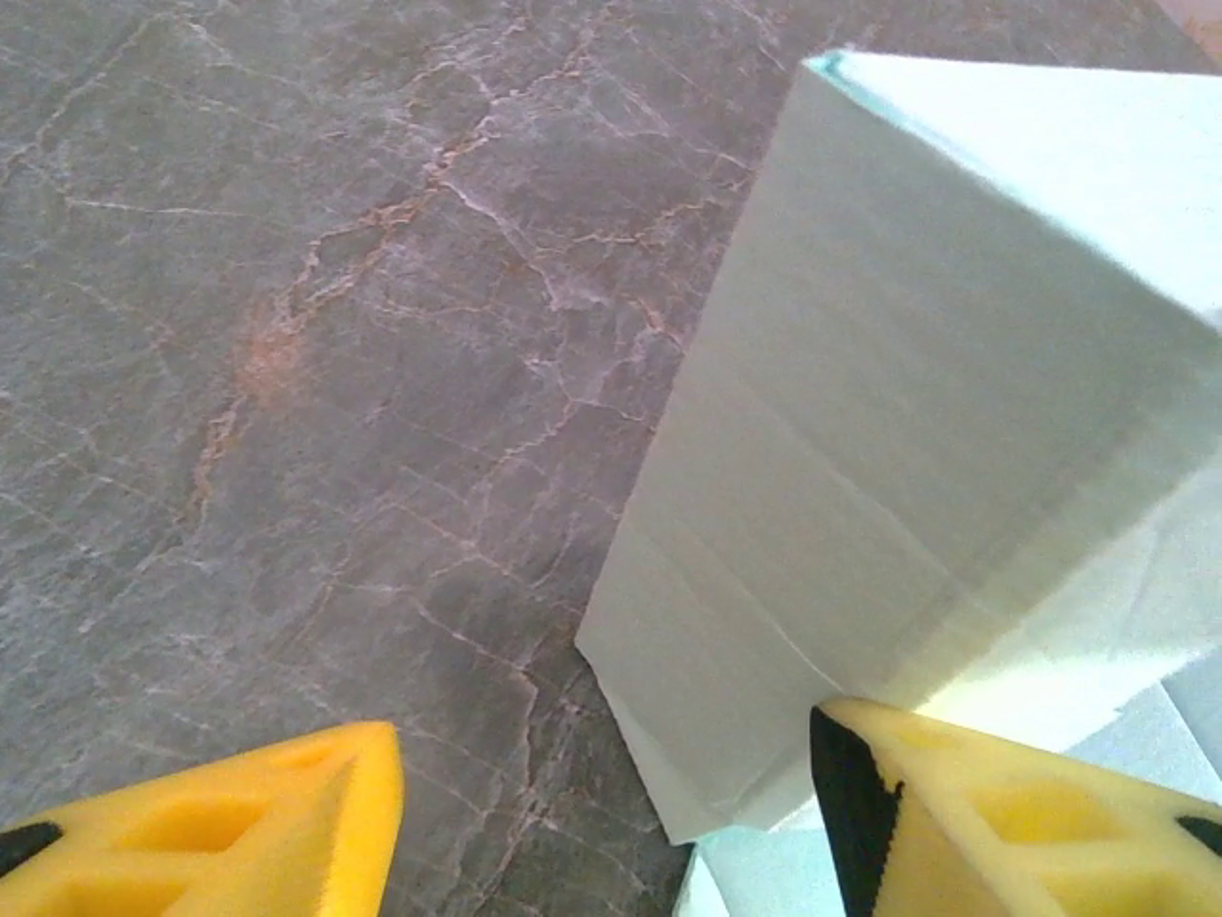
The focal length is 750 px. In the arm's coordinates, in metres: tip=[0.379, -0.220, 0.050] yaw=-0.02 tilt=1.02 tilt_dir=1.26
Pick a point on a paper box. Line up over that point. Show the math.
Paper box: at (898, 419)
Where the gripper would land: (521, 770)
Gap right in the picture ~ 0.010 m
Gap up in the picture ~ 0.022 m
Picture right, in the arm's axes = (cos(yaw), sin(yaw)) = (cos(-0.02), sin(-0.02)) = (1.000, -0.020)
Picture up, in the arm's axes = (-sin(yaw), cos(yaw)) = (0.020, 1.000)
Move = gap right * picture right + gap up * picture up = 0.010 * (1.000, -0.020) + 0.022 * (0.020, 1.000) = (0.010, 0.022) m
Target = tip + move = (0.379, -0.220) + (0.010, 0.022) = (0.389, -0.198) m
Length of the move = sqrt(0.010**2 + 0.022**2) = 0.024 m
Already lined up (within 0.02 m)? 0.024 >= 0.02, so no
